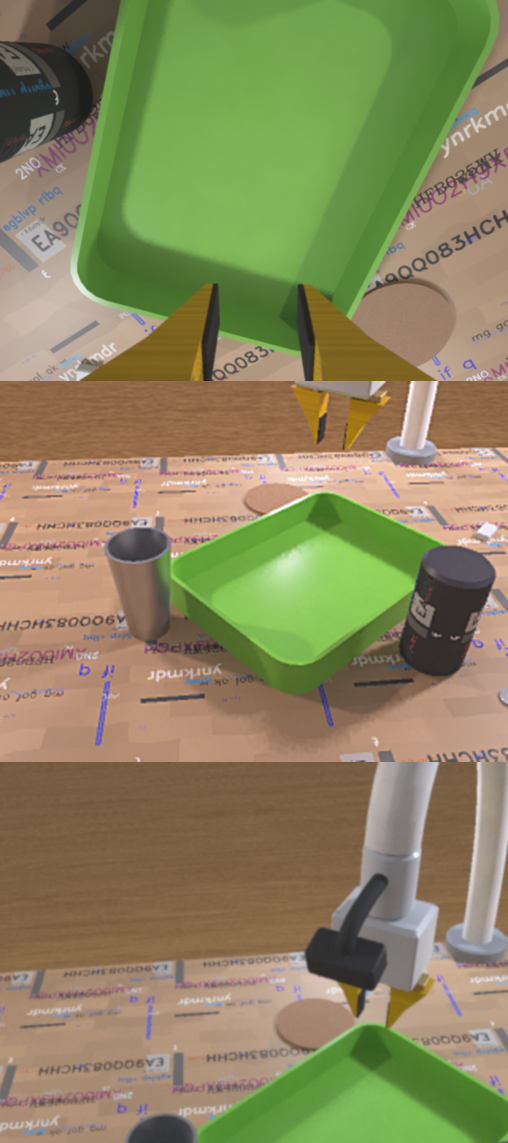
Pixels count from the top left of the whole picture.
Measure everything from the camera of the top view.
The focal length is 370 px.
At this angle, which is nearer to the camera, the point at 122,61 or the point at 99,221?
the point at 122,61

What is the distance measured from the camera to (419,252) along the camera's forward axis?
330 mm

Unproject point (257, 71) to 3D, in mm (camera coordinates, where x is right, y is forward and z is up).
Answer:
(3, 273, 88)

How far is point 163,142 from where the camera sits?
0.291 meters

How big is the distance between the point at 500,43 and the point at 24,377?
51.9 centimetres

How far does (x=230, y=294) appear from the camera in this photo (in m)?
0.340

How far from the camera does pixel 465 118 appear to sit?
289 millimetres

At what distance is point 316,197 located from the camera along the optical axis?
0.308 meters

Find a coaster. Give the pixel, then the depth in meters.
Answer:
(406, 319), 0.350 meters

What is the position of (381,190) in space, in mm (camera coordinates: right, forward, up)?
(105, 306, 0)

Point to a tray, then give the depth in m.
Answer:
(267, 150), 0.293 m

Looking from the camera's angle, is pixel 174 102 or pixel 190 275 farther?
pixel 190 275

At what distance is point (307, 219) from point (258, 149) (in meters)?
0.074

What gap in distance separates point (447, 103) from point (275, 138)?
0.122 m

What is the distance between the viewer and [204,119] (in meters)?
0.285

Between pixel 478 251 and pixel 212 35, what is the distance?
0.948ft

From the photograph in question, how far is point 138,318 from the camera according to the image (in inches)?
13.87

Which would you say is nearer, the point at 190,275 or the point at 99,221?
the point at 99,221

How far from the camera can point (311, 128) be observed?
0.288m
